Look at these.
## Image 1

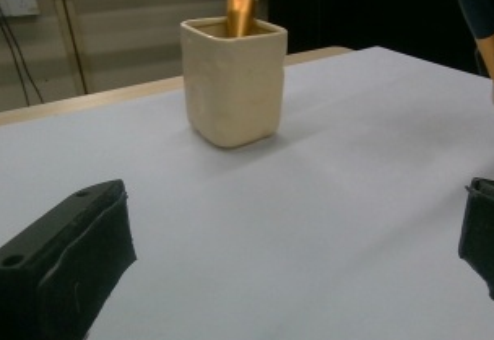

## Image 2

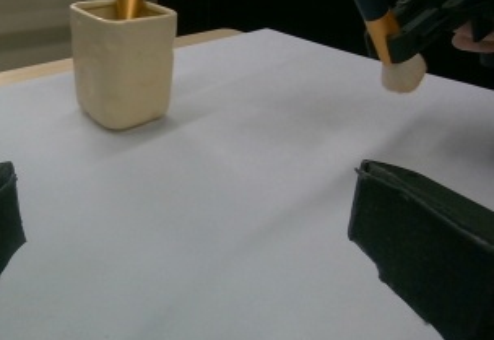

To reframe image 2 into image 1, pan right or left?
Left
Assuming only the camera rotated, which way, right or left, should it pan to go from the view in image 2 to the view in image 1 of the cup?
Left
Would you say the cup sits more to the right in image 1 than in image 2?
Yes
